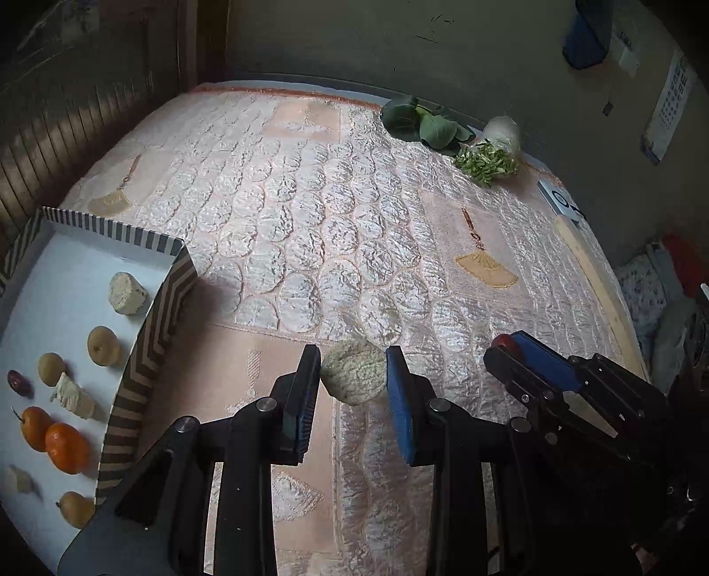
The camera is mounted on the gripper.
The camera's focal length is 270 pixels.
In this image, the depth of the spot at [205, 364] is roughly 0.143 m.
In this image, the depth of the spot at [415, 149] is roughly 0.333 m.
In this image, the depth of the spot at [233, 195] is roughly 0.223 m.
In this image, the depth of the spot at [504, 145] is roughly 0.297 m.
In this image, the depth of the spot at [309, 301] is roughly 0.181 m.
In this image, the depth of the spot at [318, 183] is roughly 0.250 m.
